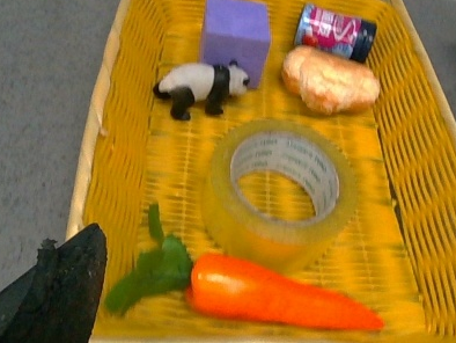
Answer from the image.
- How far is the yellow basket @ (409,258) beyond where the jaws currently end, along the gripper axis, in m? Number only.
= 0.20
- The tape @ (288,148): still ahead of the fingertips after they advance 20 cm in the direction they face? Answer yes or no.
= Yes.
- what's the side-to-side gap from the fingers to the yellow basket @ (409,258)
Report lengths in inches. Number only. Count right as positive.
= +5
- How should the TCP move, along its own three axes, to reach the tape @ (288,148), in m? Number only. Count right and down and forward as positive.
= (+0.02, +0.11, +0.25)
